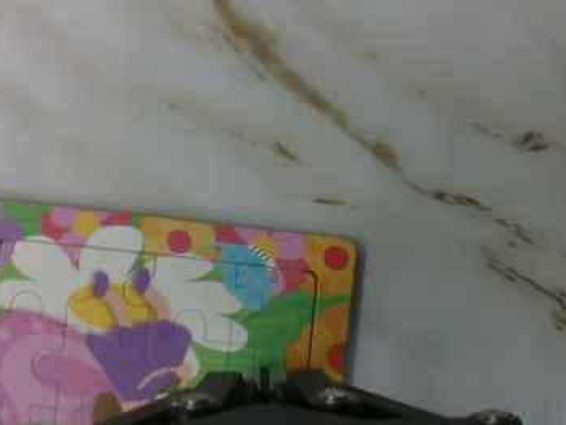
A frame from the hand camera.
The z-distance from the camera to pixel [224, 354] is 10.6 in.
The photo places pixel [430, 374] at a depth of 10.7 in.
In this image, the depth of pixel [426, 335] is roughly 10.6 in.
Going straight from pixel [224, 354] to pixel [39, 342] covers 2.7 in.
